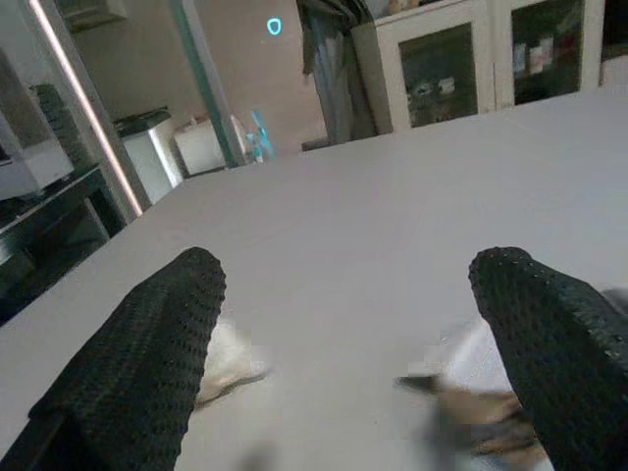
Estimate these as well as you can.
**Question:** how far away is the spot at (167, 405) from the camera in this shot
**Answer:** about 6.9cm

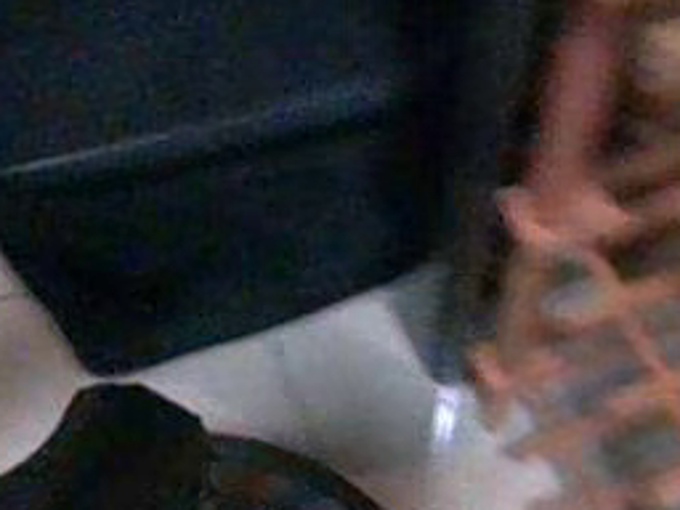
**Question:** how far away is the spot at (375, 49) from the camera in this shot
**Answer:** about 58.2cm

